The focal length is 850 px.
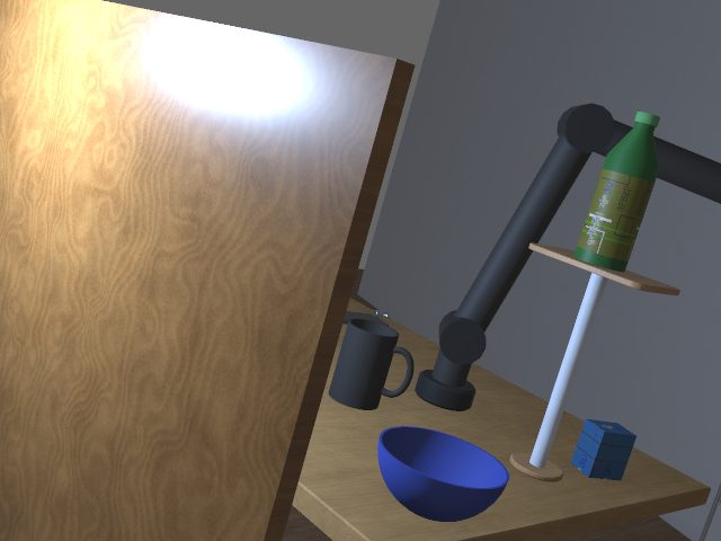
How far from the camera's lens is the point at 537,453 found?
1.170 metres

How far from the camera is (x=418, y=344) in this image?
5.576 ft

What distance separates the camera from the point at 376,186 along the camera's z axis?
65.5cm

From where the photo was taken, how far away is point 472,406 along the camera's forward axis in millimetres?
1392

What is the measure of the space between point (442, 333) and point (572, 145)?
344mm

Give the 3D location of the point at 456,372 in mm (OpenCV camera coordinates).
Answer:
(152, 161, 1344)

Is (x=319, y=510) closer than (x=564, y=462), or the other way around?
(x=319, y=510)

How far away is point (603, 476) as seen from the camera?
1.220 m

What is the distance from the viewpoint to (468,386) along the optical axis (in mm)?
1372

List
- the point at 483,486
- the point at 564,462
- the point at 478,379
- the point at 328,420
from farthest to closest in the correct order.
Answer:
the point at 478,379, the point at 564,462, the point at 328,420, the point at 483,486

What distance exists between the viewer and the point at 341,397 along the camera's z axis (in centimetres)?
122.7

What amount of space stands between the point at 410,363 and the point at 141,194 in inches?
19.70

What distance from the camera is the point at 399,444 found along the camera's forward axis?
101.2 cm

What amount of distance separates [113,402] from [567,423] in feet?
2.724

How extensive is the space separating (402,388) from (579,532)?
31.2cm

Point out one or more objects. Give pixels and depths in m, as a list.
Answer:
- bowl (443, 466): 1.025 m
- bottle (621, 197): 1.090 m
- mug (367, 365): 1.214 m
- box (603, 450): 1.207 m

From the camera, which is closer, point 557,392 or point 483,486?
point 483,486

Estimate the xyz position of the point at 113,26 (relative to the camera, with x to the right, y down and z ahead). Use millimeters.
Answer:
(-282, -278, 969)
